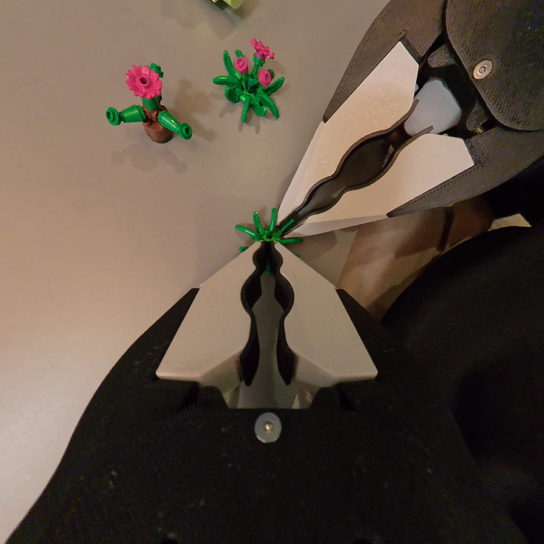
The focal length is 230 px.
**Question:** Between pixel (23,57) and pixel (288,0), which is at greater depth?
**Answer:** pixel (288,0)

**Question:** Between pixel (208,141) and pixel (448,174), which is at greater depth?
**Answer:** pixel (208,141)

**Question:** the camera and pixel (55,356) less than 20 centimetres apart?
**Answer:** yes

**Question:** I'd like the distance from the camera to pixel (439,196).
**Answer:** ~11.2 centimetres

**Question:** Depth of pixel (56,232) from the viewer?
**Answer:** ~12.5 centimetres

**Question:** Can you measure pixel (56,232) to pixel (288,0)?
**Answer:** ~22.2 centimetres

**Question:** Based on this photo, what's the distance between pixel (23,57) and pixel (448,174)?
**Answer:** ~23.0 centimetres

